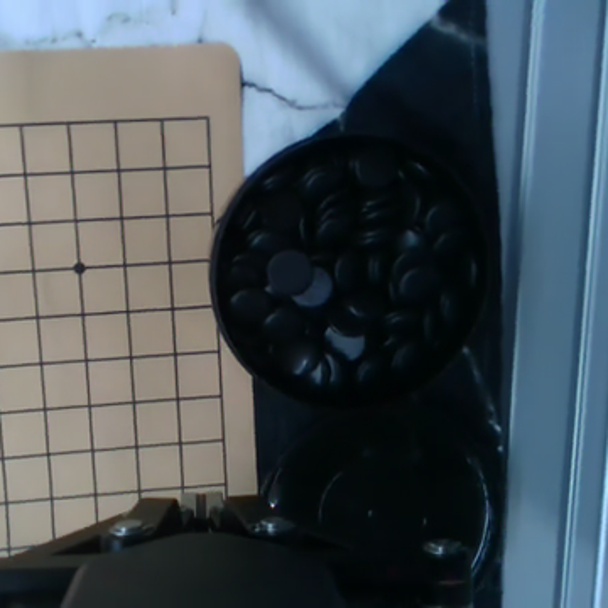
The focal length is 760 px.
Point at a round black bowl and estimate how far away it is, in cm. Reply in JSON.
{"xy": [352, 252], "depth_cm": 35.1}
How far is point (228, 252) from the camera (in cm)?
34.3
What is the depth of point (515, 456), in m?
0.414
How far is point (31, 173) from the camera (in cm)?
36.9
